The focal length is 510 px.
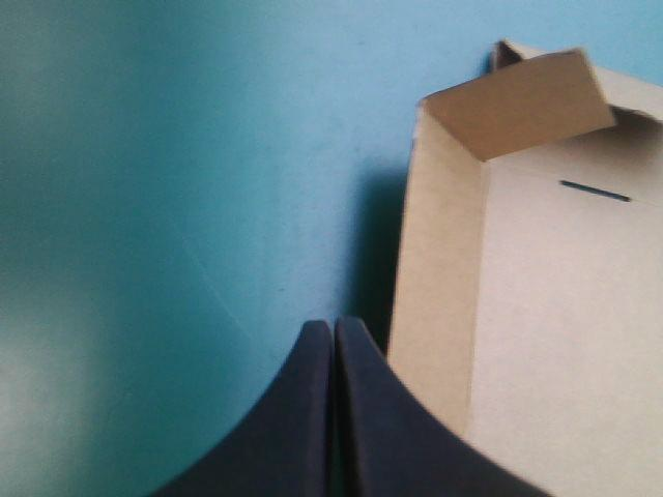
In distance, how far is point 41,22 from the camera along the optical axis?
0.330m

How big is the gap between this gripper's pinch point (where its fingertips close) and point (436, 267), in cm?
20.6

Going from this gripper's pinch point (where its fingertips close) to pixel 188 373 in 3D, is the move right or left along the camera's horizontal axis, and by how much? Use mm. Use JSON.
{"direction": "left", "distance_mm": 85}

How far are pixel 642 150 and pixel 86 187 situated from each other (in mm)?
409

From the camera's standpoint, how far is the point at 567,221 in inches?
15.15

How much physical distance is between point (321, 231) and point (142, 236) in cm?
11.4

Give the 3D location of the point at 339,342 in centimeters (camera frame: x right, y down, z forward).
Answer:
(0.2, 2.4, 10.3)

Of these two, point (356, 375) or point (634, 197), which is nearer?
point (356, 375)

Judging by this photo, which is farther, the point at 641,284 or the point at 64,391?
the point at 641,284

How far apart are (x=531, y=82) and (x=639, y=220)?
18.3 centimetres

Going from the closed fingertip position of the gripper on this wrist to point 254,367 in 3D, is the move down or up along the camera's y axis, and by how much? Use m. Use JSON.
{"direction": "down", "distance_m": 0.058}

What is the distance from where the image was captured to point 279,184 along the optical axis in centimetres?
34.3

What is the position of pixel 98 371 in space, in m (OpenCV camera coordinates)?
(-0.131, 0.085, 0.296)

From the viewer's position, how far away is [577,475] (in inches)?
13.92

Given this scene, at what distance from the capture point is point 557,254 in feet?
1.243

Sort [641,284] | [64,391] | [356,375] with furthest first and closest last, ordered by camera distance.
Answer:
[641,284] > [64,391] > [356,375]

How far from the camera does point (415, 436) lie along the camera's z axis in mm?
71

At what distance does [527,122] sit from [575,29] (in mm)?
160

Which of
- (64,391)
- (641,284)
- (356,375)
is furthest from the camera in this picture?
(641,284)

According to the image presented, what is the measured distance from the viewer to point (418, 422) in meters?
0.075

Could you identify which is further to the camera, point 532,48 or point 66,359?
point 532,48

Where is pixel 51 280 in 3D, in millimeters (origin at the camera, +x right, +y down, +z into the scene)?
(-161, 33, 301)

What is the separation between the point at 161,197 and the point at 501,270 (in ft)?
0.785

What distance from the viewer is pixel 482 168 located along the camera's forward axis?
37.9cm

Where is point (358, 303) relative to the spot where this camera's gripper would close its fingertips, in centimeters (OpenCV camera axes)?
(1.9, 2.3, 22.1)

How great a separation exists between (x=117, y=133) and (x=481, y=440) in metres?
0.310

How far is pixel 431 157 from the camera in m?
0.316
